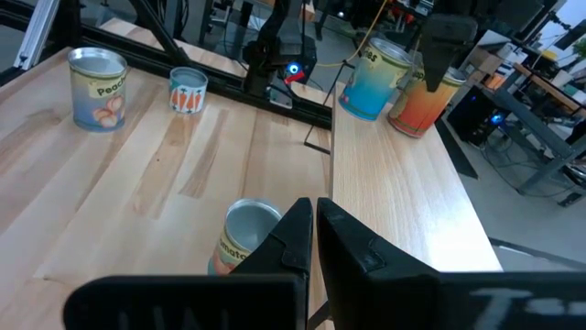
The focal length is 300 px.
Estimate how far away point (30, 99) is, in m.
0.43
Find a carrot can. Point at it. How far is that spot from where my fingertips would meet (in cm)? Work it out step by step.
Where the fingertips would meet: pixel (319, 216), depth ≈ 10.9 cm
Carrot can: pixel (417, 108), depth ≈ 43.0 cm
Ahead = object depth - fingertip depth = 43.0 - 10.9 = 32.1 cm
Right of the fingertips ≈ 17.4 cm
Down from the fingertips ≈ -10.0 cm
Total distance = √(ahead² + right² + down²) = √(32.1² + 17.4² + (-10.0)²) = 37.9 cm
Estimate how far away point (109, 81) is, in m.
0.39
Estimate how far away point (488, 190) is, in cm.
269.6
